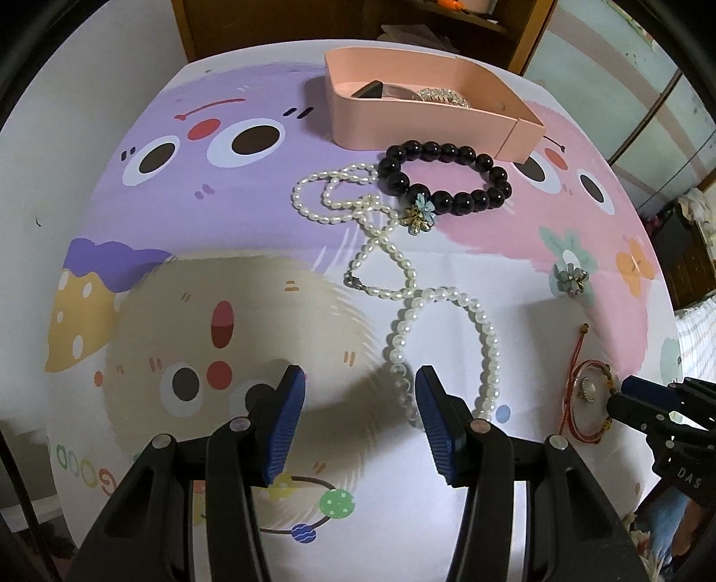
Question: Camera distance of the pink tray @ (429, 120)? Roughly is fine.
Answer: Approximately 0.16 meters.

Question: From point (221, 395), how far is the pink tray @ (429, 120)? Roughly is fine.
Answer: ~0.22 meters

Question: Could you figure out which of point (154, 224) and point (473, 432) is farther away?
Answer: It's point (154, 224).

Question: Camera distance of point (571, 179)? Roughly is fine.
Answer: Point (571, 179) sits about 0.21 meters away.

